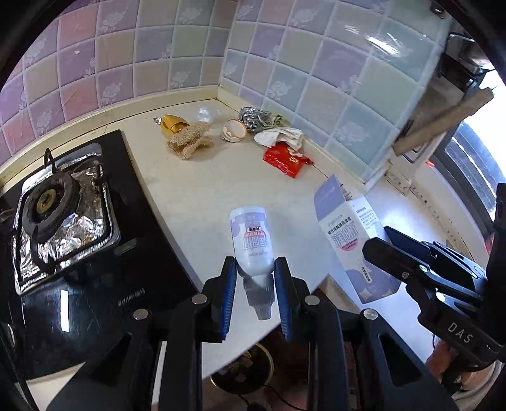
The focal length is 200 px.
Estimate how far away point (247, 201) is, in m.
0.30
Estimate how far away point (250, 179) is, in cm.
33.1
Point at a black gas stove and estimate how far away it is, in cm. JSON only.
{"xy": [87, 254], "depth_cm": 17.3}
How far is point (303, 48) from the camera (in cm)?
28.7
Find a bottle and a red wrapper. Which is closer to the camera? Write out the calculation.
Bottle: at (248, 221), depth ≈ 11.9 cm
Red wrapper: at (280, 156), depth ≈ 37.3 cm
Depths: 11.9 < 37.3
Closer to the camera: bottle
